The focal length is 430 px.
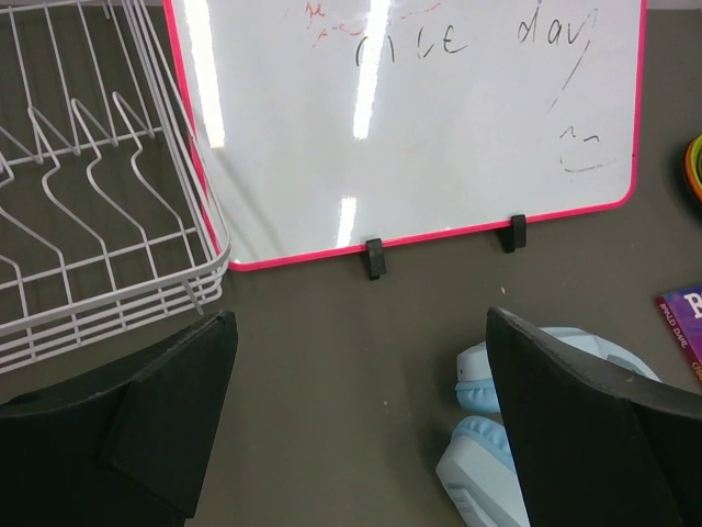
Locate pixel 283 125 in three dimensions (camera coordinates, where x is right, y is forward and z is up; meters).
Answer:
(-0.055, 0.323, 0.104)

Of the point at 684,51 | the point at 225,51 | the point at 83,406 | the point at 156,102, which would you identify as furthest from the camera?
the point at 684,51

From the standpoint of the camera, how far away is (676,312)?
40.7 centimetres

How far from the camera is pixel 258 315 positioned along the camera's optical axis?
35.1cm

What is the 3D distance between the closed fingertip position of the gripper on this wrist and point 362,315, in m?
0.22

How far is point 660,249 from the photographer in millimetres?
453

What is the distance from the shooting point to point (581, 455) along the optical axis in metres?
0.08

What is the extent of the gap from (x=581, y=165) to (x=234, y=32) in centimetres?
32.9

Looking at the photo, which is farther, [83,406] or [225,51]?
[225,51]

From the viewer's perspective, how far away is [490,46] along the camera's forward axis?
1.171 feet

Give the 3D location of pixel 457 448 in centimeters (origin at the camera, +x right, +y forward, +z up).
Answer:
(6.5, 27.2, -11.7)

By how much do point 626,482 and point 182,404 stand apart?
0.309 feet

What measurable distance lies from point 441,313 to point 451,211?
90mm

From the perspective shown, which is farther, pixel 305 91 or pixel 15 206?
pixel 15 206

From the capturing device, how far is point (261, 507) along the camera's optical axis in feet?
0.97

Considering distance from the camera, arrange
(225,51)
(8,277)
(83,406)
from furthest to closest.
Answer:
1. (8,277)
2. (225,51)
3. (83,406)

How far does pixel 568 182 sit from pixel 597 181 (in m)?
0.04

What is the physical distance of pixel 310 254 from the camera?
348 mm

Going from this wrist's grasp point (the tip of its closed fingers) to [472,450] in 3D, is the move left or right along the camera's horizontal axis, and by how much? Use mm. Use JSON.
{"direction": "right", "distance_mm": 71}

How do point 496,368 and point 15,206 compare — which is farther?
point 15,206

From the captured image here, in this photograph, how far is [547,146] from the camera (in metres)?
0.39

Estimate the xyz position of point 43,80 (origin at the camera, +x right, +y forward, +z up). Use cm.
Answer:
(-30.1, 40.7, 17.6)

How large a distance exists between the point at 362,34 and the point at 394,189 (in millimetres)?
121

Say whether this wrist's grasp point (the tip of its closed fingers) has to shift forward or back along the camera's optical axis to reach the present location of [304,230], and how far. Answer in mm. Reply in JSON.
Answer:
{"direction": "forward", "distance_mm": 194}

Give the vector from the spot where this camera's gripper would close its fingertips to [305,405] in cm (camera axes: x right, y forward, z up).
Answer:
(-4.0, 18.0, -8.9)

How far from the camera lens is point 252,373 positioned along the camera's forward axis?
33.2cm

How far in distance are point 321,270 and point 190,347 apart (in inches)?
10.51
